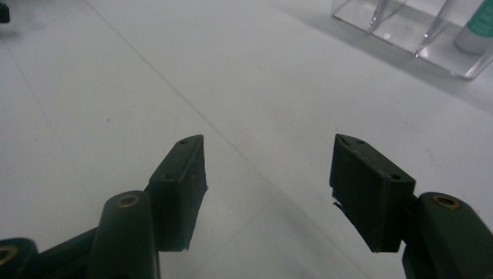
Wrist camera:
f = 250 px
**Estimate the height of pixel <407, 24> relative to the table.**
It's 0.0 cm up.

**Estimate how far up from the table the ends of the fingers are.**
The tips are 5.1 cm up.

